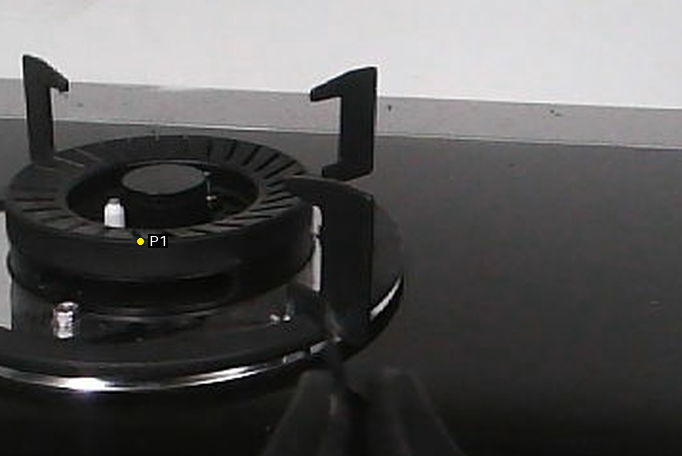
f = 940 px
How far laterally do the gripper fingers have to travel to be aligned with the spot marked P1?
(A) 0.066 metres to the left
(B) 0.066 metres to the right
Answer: A
